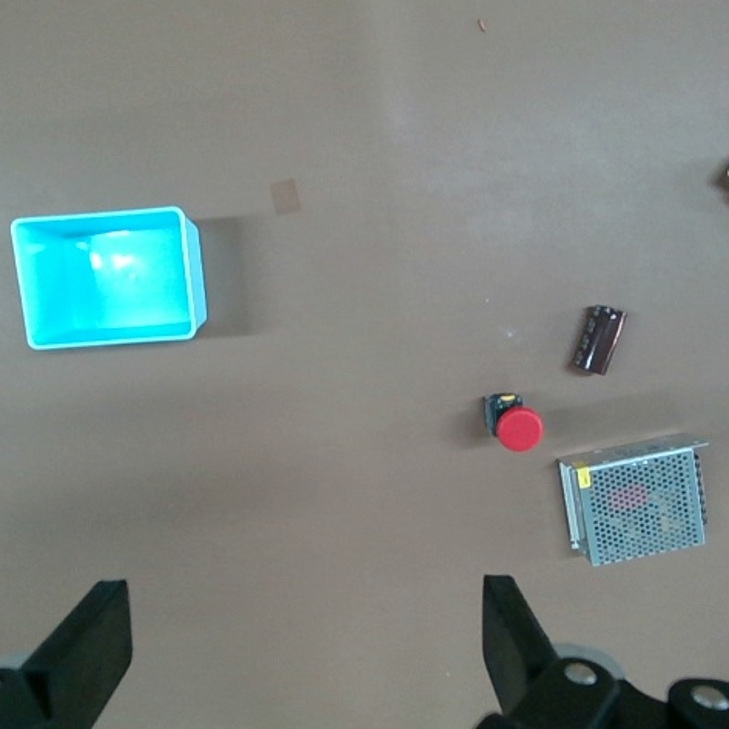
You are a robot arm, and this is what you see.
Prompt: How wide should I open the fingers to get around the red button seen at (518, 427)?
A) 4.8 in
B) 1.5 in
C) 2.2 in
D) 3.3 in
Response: B

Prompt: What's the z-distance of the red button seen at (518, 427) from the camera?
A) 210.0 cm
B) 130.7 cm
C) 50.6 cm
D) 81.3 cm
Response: C

